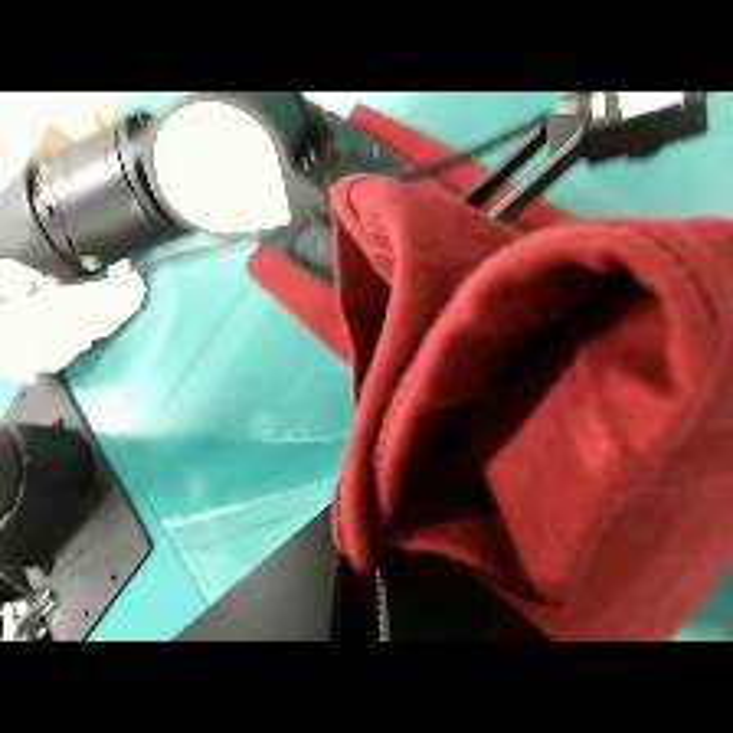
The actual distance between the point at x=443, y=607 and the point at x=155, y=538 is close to 55.5 cm.
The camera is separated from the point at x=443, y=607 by 11.2 cm.
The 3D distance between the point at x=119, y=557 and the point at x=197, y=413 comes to 15.7 cm.
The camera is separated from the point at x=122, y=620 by 65.8 cm.
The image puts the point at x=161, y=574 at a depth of 63.0 cm.
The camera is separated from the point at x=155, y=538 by 63.8 cm.
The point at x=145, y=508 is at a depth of 64.9 cm.
